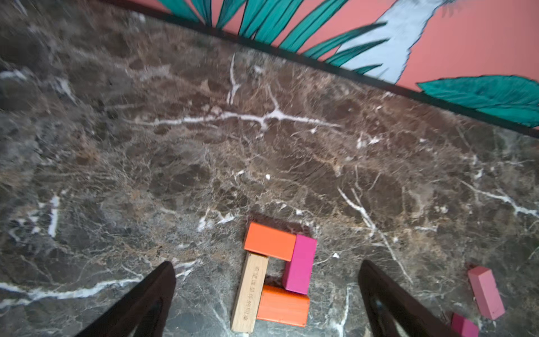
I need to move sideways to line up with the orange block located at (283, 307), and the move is 0.8 inches right.
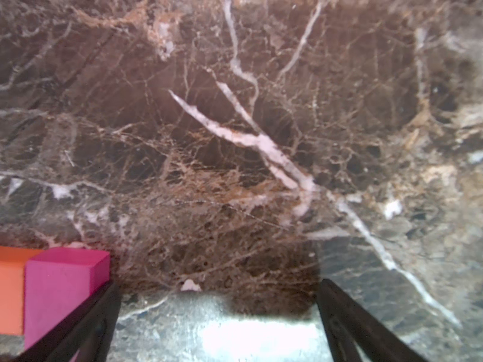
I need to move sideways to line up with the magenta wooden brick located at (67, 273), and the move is 2.4 inches left.
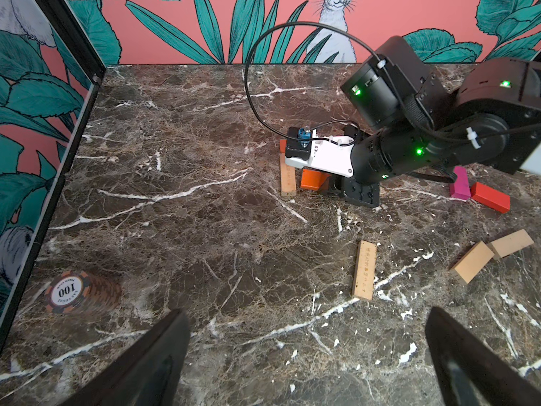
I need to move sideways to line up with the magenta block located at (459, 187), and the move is 11.0 inches right.
